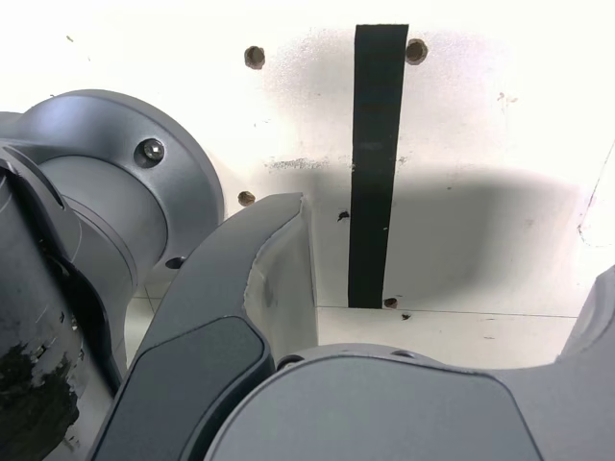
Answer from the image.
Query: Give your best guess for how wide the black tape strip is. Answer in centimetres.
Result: 2.0 centimeters
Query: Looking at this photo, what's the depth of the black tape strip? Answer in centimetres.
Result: 17.5 centimeters
